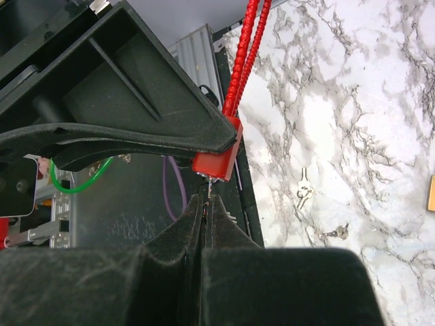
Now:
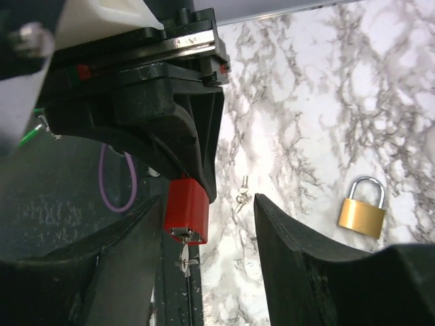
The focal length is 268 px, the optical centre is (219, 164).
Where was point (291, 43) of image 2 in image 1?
[335, 11]
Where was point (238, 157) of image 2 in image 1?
[292, 149]
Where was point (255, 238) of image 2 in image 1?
[323, 234]
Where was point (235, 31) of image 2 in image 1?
[270, 18]
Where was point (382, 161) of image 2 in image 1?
out of view
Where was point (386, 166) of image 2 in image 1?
out of view
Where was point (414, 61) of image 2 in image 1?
out of view
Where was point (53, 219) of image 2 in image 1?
[134, 234]
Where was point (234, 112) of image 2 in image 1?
[281, 102]
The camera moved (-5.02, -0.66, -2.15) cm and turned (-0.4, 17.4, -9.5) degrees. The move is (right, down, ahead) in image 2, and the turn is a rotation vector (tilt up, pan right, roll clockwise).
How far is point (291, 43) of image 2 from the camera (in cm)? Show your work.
Match in image 1: (335, 11)
Lens distortion: small
Corrected for the turn = (335, 11) rotated by (0.4, -17.4, 9.5) degrees = (269, 35)
Disparity in x = 269 - 291 = -22 px
Pixels from centre = 269 - 219 = 50 px
Depth = (focal length * move right - pixels from centre * move ahead) / disparity = (268 * (-5.02) - 50 * (-2.15)) / (-22) = (-1345.36 - (-107.5)) / (-22) = -1237.86 / (-22) = 56.3 cm
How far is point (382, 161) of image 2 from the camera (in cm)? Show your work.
Match in image 1: out of view, so can't triangulate
Estimated depth ~ 47.7 cm
